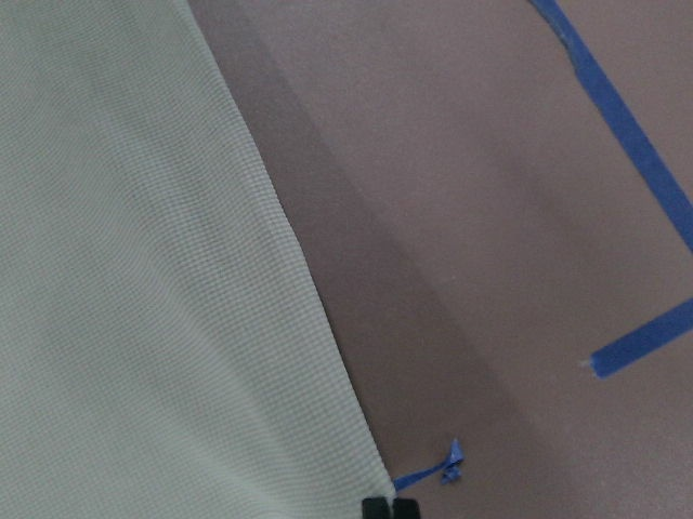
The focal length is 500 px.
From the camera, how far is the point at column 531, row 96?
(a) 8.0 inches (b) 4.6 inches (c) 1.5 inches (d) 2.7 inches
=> a
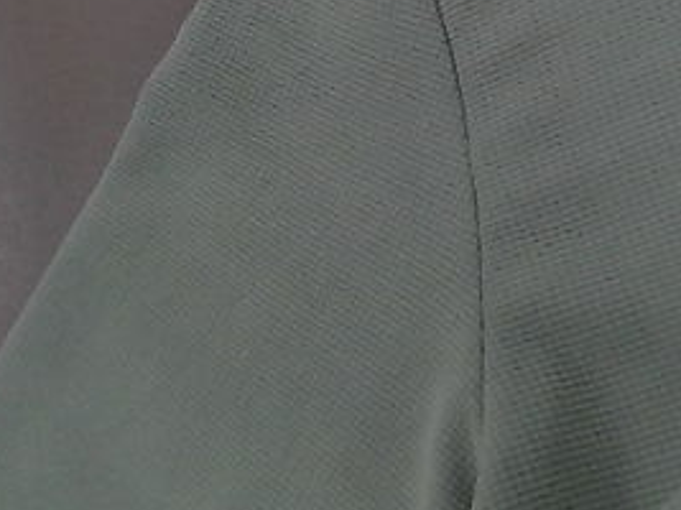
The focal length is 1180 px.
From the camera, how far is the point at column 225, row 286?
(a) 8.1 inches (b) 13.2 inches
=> b
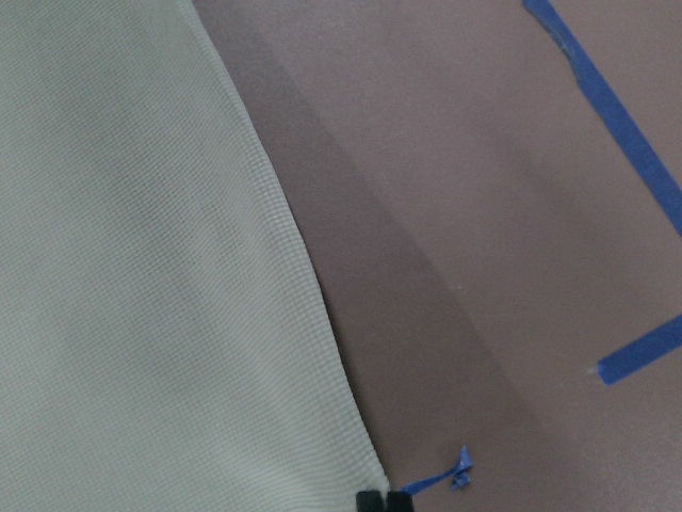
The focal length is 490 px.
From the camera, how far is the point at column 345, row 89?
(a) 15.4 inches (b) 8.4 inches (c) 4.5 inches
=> b
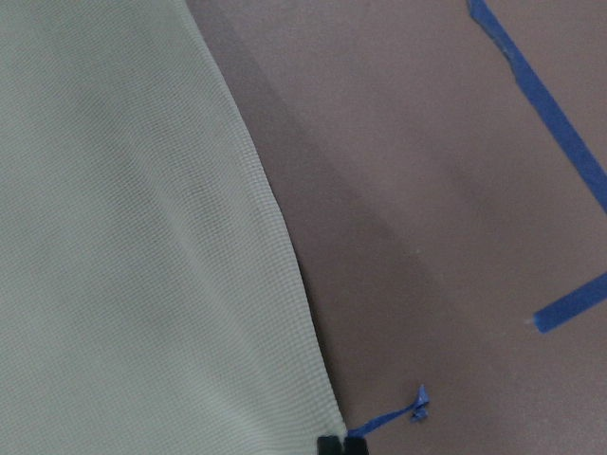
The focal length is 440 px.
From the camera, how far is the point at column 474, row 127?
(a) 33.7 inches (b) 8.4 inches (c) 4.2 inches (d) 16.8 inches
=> b
